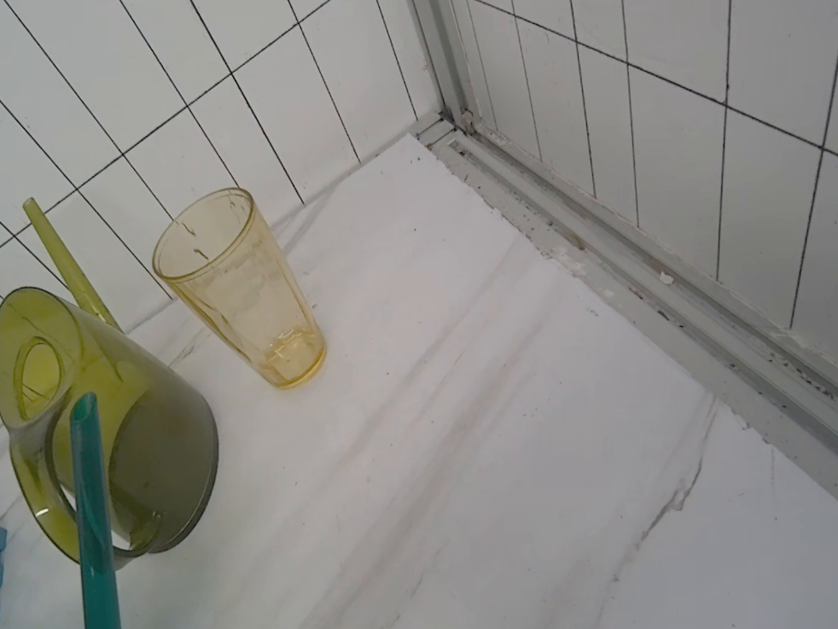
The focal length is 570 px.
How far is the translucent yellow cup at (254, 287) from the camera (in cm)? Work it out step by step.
True size ~ 7.0 cm
Opposite edges: (203, 319), (290, 267)
Size in pixels = sqrt((290 - 203)**2 + (319 - 267)**2) = 101 px
Distance from the camera = focal length * true size / size in pixels = 570 * 7.0 / 101 = 39.5 cm
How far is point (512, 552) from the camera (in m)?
0.329
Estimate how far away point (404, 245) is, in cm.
51.4
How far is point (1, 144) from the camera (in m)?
0.520
